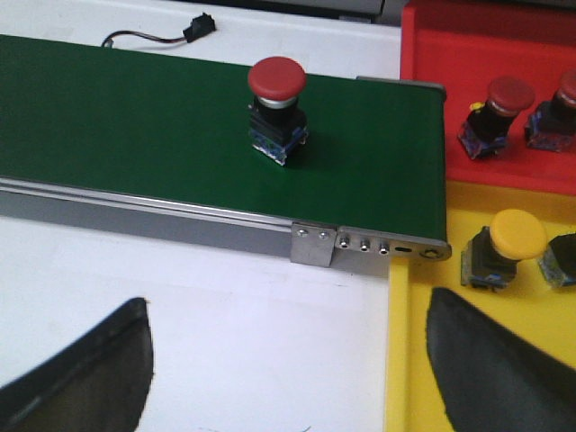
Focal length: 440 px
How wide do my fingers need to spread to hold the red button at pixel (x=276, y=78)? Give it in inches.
1.5 inches.
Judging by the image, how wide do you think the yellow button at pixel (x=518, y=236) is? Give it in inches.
1.4 inches.
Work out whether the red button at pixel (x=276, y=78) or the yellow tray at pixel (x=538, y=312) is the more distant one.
The yellow tray.
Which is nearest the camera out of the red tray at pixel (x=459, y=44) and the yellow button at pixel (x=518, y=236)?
The yellow button.
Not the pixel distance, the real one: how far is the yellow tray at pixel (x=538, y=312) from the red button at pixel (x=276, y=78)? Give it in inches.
10.7 inches.
